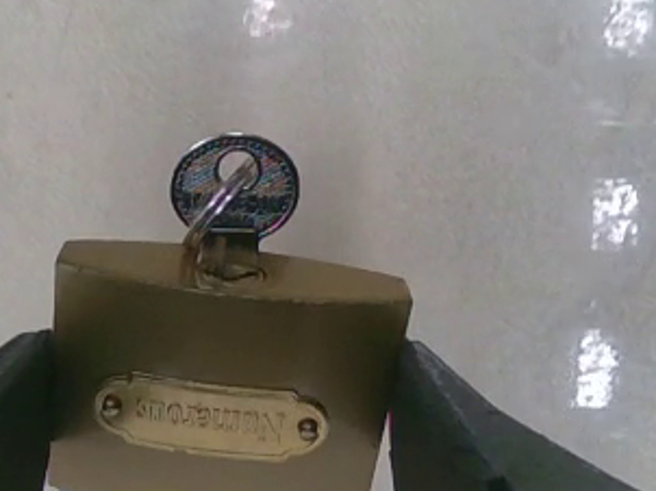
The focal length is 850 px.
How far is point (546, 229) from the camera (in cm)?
20.0
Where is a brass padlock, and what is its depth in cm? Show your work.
Position in the image: (226, 368)
Opposite edges: (54, 322), (404, 332)
Span in the image = sqrt((404 - 54)^2 + (332 - 322)^2) = 350 px
Physical span ≈ 5.5 cm
Distance from the camera = focal length * physical span / span in the image = 850 * 5.5 / 350 = 13.4 cm
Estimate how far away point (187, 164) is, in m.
0.135
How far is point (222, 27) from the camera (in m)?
0.200
